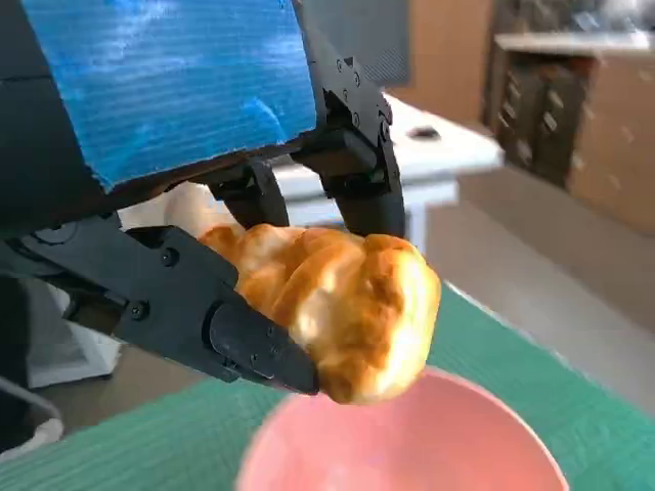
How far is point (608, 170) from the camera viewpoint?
6.549 feet

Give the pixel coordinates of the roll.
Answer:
(344,307)

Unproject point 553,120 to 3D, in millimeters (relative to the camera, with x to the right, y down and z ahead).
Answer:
(1343, -757, 2354)

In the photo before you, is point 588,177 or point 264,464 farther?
point 588,177

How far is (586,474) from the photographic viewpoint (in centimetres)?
33.1

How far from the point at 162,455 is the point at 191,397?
0.233 feet

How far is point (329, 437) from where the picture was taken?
0.982ft

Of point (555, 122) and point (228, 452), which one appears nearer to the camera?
point (228, 452)

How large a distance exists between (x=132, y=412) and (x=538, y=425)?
0.407m

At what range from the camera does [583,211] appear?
6.971ft

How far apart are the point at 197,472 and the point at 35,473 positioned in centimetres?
15.1

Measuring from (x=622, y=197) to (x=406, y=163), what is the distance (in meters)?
1.620

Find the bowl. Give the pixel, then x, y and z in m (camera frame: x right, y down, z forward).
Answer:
(410, 444), at (0.065, 0.151, 0.307)

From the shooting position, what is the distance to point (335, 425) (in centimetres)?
30.1

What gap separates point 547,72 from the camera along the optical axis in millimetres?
2366

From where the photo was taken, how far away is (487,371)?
435 mm

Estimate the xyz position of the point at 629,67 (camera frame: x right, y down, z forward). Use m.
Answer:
(1.415, -0.844, 1.852)

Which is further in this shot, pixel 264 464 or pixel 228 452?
pixel 228 452

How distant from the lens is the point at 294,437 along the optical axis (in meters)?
0.281
